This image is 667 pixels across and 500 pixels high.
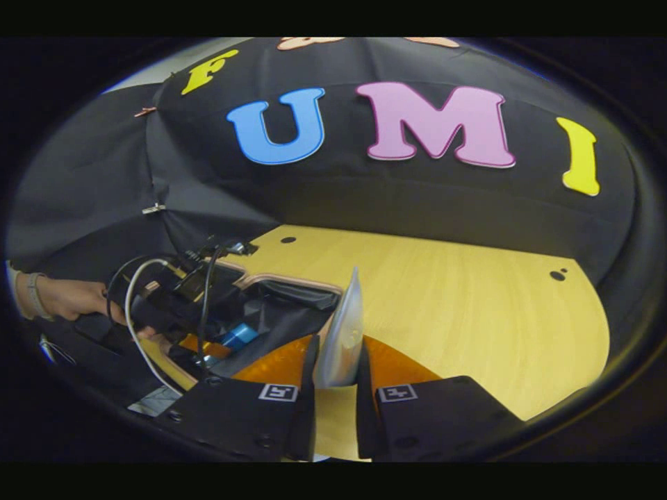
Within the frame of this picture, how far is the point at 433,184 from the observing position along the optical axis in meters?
0.50

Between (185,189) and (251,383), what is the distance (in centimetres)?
81.5

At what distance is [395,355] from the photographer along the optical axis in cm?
10.4

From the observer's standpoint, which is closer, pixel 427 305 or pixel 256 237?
pixel 427 305

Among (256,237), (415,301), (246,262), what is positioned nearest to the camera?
(415,301)

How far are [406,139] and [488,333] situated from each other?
535 millimetres

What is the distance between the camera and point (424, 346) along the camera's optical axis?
11.33 inches

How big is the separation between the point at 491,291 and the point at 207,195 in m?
0.96

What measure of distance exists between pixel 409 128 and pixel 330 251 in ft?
1.55

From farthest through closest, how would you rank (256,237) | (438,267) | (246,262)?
(256,237) > (246,262) > (438,267)

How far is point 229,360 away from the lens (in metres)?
0.28

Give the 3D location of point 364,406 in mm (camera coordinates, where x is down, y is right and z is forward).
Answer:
(70, 13, 59)

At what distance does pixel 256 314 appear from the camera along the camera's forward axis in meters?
0.40

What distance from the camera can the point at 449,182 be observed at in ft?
1.55

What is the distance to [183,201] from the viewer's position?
0.62m

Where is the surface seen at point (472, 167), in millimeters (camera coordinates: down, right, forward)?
(-258, 365, 409)

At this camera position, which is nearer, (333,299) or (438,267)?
(333,299)

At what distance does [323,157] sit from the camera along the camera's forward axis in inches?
22.05

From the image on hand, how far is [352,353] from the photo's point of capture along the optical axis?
0.351 ft

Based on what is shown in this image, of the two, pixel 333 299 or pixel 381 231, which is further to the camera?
pixel 381 231

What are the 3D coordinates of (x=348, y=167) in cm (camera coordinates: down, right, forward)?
(-27.2, 4.3, 55.9)

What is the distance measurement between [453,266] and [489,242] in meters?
0.20

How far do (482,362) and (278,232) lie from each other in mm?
804
